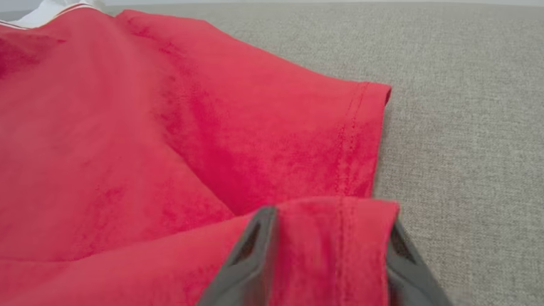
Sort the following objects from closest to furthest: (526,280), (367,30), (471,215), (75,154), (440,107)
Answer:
(526,280) < (471,215) < (440,107) < (75,154) < (367,30)

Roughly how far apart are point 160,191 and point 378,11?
24.4cm

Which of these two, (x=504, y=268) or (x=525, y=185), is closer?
(x=504, y=268)

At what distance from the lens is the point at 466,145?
164mm

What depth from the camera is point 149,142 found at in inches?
7.78

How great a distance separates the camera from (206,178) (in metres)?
0.184

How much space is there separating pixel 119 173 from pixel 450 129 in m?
0.173

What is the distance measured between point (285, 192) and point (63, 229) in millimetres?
109

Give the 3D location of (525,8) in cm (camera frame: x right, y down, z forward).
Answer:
(20.5, -12.0, 27.0)

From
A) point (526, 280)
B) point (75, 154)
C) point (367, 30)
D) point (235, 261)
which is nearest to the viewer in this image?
point (235, 261)

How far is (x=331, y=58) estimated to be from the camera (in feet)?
0.828

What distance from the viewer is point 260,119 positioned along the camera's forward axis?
19.8cm

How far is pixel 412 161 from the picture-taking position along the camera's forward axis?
0.165m

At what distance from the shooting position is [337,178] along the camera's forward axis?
0.161 meters

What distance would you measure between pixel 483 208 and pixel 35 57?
346 mm

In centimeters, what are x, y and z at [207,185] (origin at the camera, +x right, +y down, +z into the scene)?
(-3.1, 1.6, 18.0)

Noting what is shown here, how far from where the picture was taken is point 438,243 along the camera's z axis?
0.427 feet

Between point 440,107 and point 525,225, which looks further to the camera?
point 440,107

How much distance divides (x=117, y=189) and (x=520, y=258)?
188 millimetres

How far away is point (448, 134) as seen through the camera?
0.172 metres

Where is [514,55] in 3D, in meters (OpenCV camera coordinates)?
(0.158, -0.066, 0.216)

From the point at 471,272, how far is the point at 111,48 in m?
0.282

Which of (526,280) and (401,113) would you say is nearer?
(526,280)
